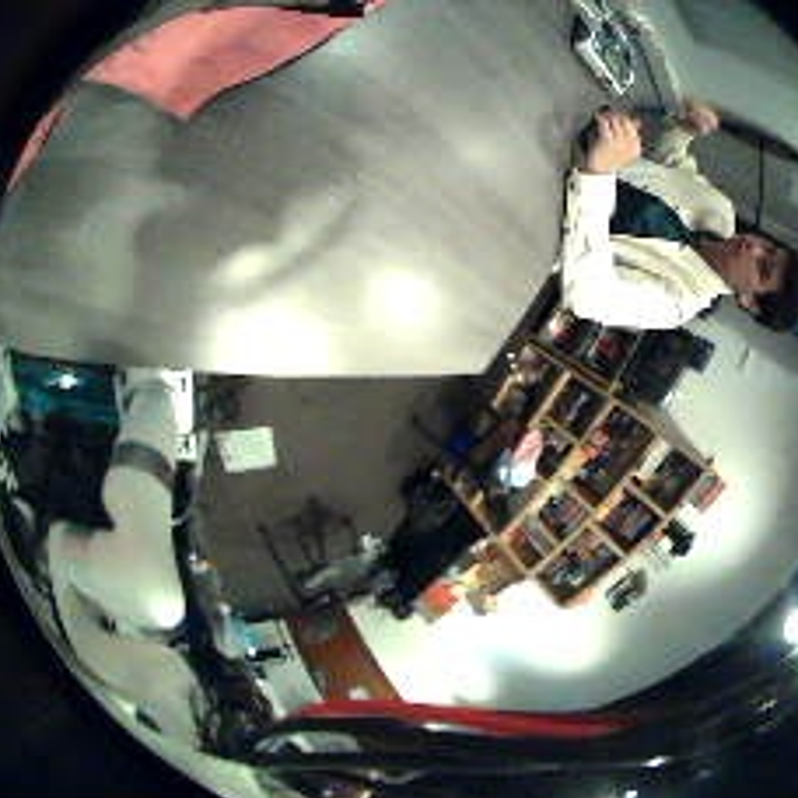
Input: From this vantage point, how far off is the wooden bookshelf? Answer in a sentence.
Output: The camera is separated from the wooden bookshelf by 61.3 inches.
